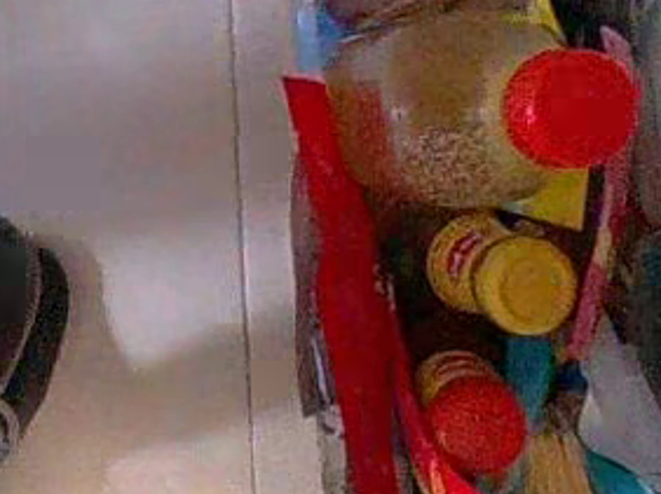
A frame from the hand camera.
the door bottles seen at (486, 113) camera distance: 32.9 cm.
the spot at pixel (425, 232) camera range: 37.9 cm.
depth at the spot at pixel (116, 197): 64.7 cm.
